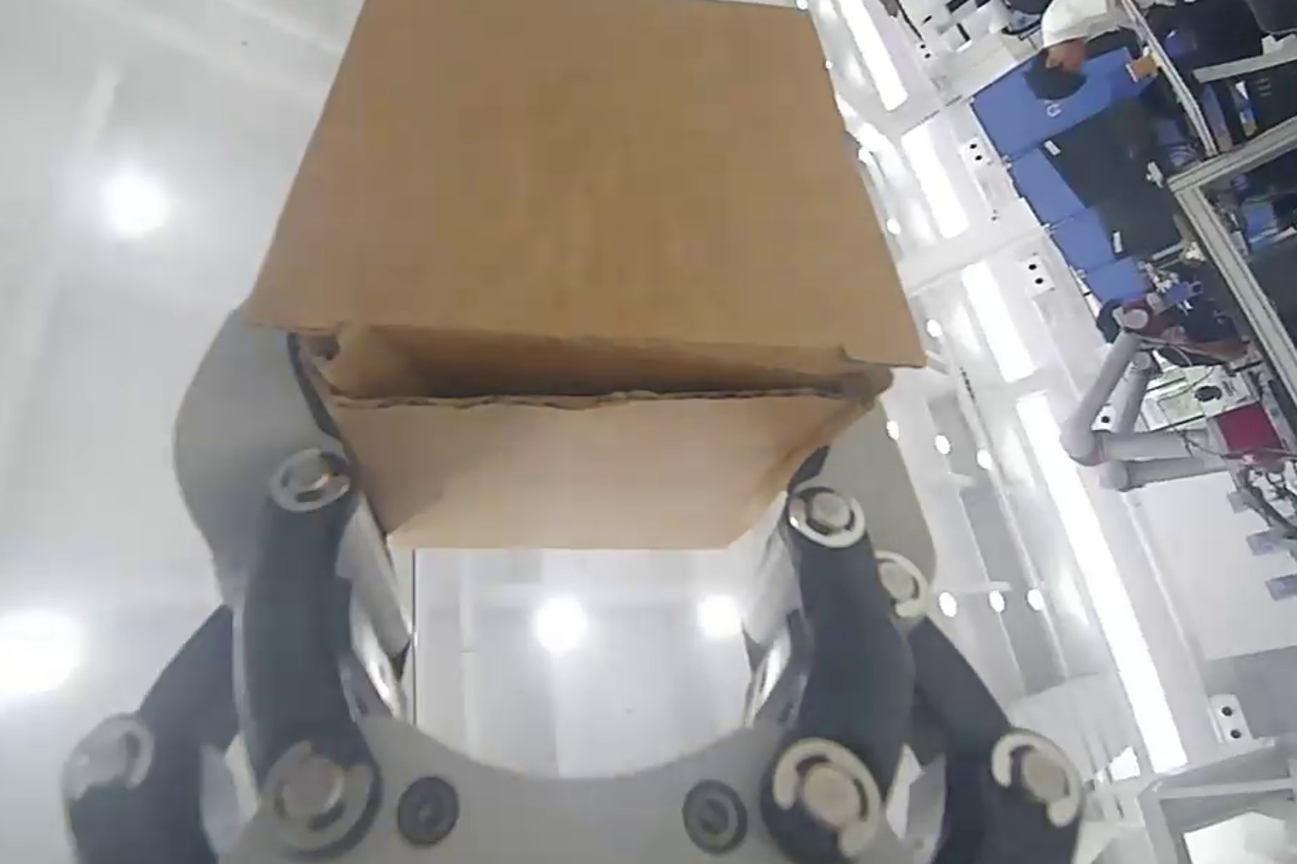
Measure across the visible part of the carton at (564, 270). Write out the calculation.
Real size ≈ 8.0 cm
Endpoints: (268, 250), (904, 294)
Size in pixels = sqrt((904 - 268)^2 + (294 - 250)^2) = 638 px
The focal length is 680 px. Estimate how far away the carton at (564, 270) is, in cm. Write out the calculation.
Depth = focal length * real size / size in pixels = 680 * 8.0 / 638 = 8.5 cm
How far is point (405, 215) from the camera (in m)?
0.09
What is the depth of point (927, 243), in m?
7.07
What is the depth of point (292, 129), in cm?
541.4
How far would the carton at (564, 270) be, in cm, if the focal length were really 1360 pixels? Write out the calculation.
Depth = focal length * real size / size in pixels = 1360 * 8.0 / 638 = 17.1 cm
